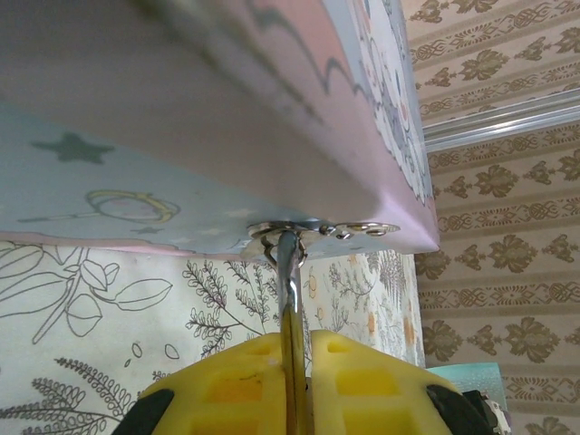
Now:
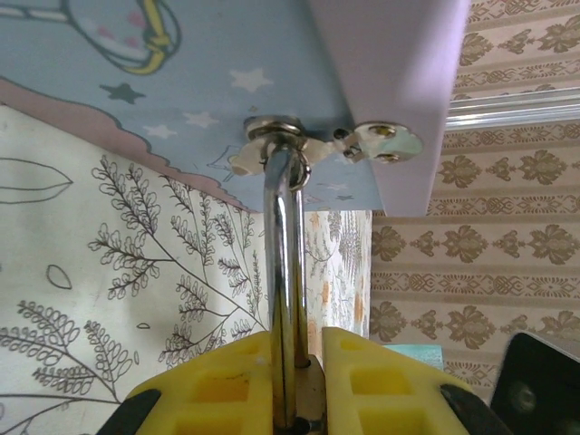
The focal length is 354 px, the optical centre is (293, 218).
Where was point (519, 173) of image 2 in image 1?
[560, 175]
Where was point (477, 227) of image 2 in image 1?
[522, 236]
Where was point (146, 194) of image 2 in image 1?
[217, 279]
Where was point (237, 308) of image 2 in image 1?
hidden
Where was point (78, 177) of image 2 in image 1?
[174, 280]
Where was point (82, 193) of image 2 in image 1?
[179, 290]
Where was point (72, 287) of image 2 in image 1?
[179, 357]
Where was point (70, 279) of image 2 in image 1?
[177, 351]
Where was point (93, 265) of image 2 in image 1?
[190, 339]
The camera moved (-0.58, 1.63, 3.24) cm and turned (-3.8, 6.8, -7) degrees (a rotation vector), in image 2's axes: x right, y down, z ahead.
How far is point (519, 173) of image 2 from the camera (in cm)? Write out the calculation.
Match in image 1: (560, 175)
Lens distortion: small
Without the rotation = (560, 175) rotated by (3.8, -6.8, 7) degrees = (505, 184)
Disparity in x = 505 − 519 = -14 px
Pixels from centre = 505 − 293 = 212 px
Depth = (focal length × move right − pixels from centre × move ahead) / disparity = (354 × (-0.58) − 212 × 3.24) / (-14) = (-205.32 − 686.88) / (-14) = -892.2 / (-14) = 63.7 cm
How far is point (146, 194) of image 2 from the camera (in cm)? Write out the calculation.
Match in image 1: (217, 279)
Lens distortion: small
Without the rotation = (217, 279) rotated by (3.8, -6.8, 7) degrees = (167, 244)
Disparity in y = 244 − 194 = 50 px
Pixels from centre = 244 − 218 = 26 px
Depth = (focal length × move down − pixels from centre × move ahead) / disparity = (354 × 1.63 − 26 × 3.24) / 50 = (577.02 − 84.24) / 50 = 492.78 / 50 = 9.9 cm
